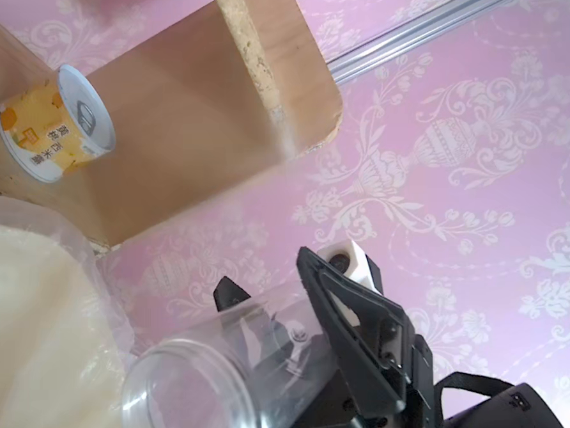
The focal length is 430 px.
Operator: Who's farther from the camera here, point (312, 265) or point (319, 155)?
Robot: point (319, 155)
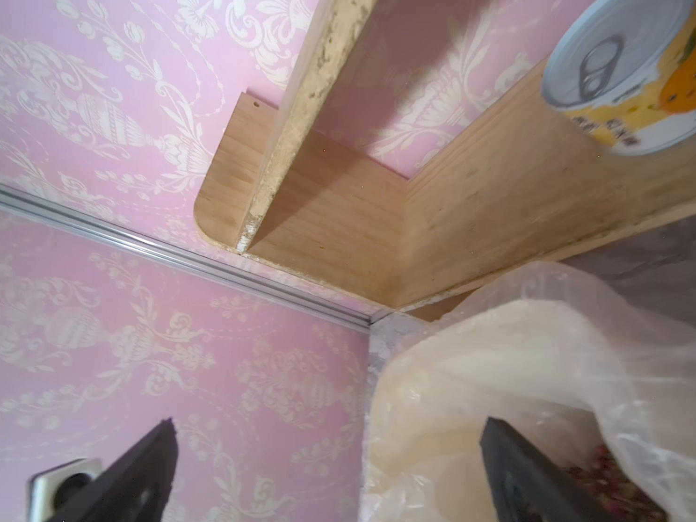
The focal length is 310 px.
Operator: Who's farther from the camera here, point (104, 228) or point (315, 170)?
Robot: point (104, 228)
